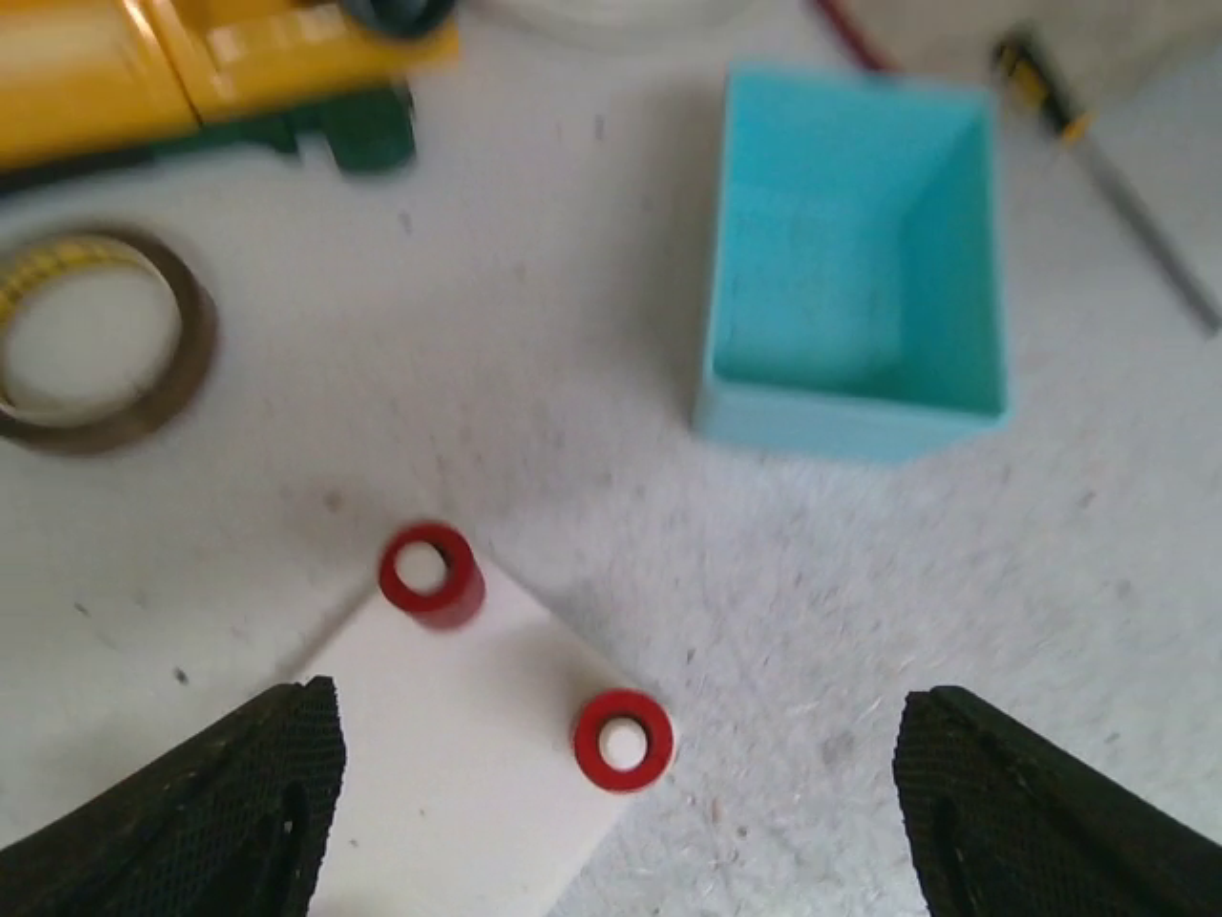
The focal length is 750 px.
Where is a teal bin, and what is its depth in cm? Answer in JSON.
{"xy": [854, 268], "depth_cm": 35.0}
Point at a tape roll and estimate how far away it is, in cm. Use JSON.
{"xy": [88, 341], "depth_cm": 31.4}
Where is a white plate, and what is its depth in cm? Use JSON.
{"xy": [440, 784], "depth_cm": 27.2}
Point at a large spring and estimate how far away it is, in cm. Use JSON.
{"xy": [623, 740], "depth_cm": 21.4}
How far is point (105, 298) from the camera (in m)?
0.32
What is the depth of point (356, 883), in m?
0.26
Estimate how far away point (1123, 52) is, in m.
0.41
